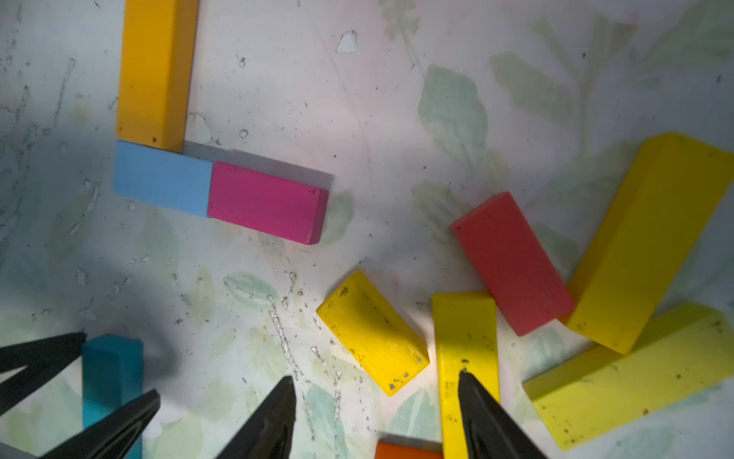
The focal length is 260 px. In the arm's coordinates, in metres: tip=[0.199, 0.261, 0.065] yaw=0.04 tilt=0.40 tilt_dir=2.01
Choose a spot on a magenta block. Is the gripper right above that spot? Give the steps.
Magenta block: pixel (267, 201)
Where the gripper would land: (382, 331)
Gap right in the picture ≈ -0.062 m
Gap up in the picture ≈ 0.063 m
Picture right, in the arm's axes = (cos(yaw), sin(yaw)) = (cos(0.04), sin(0.04)) = (0.999, 0.040)
Picture up, in the arm's axes = (-sin(yaw), cos(yaw)) = (-0.040, 0.999)
Move = gap right × picture right + gap up × picture up = -0.062 × (0.999, 0.040) + 0.063 × (-0.040, 0.999) = (-0.064, 0.060) m
Target = tip + move = (0.199, 0.261) + (-0.064, 0.060) = (0.135, 0.321) m
Length of the move = √((-0.064)² + 0.060²) = 0.088 m
Lined up (within 0.02 m)? 0.088 ≥ 0.02, so no
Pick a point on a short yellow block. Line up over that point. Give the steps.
Short yellow block: pixel (371, 332)
Where the gripper would land: (382, 331)
Gap right in the picture ≈ -0.006 m
Gap up in the picture ≈ -0.001 m
Picture right, in the arm's axes = (cos(yaw), sin(yaw)) = (cos(0.04), sin(0.04)) = (0.999, 0.040)
Picture up, in the arm's axes = (-sin(yaw), cos(yaw)) = (-0.040, 0.999)
Move = gap right × picture right + gap up × picture up = -0.006 × (0.999, 0.040) + (-0.001) × (-0.040, 0.999) = (-0.006, -0.001) m
Target = tip + move = (0.199, 0.261) + (-0.006, -0.001) = (0.193, 0.260) m
Length of the move = √((-0.006)² + (-0.001)²) = 0.006 m
Lined up already (within 0.02 m)? 0.006 < 0.02, so yes
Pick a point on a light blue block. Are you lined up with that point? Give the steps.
Light blue block: pixel (163, 179)
Where the gripper would land: (382, 331)
Gap right in the picture ≈ -0.122 m
Gap up in the picture ≈ 0.074 m
Picture right, in the arm's axes = (cos(yaw), sin(yaw)) = (cos(0.04), sin(0.04)) = (0.999, 0.040)
Picture up, in the arm's axes = (-sin(yaw), cos(yaw)) = (-0.040, 0.999)
Move = gap right × picture right + gap up × picture up = -0.122 × (0.999, 0.040) + 0.074 × (-0.040, 0.999) = (-0.125, 0.069) m
Target = tip + move = (0.199, 0.261) + (-0.125, 0.069) = (0.074, 0.330) m
Length of the move = √((-0.125)² + 0.069²) = 0.143 m
Lined up (within 0.02 m)? 0.143 ≥ 0.02, so no
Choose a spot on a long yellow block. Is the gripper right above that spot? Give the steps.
Long yellow block: pixel (465, 334)
Where the gripper would land: (382, 331)
Gap right in the picture ≈ 0.042 m
Gap up in the picture ≈ 0.001 m
Picture right, in the arm's axes = (cos(yaw), sin(yaw)) = (cos(0.04), sin(0.04)) = (0.999, 0.040)
Picture up, in the arm's axes = (-sin(yaw), cos(yaw)) = (-0.040, 0.999)
Move = gap right × picture right + gap up × picture up = 0.042 × (0.999, 0.040) + 0.001 × (-0.040, 0.999) = (0.042, 0.003) m
Target = tip + move = (0.199, 0.261) + (0.042, 0.003) = (0.241, 0.264) m
Length of the move = √(0.042² + 0.003²) = 0.042 m
Lined up (within 0.02 m)? 0.042 ≥ 0.02, so no
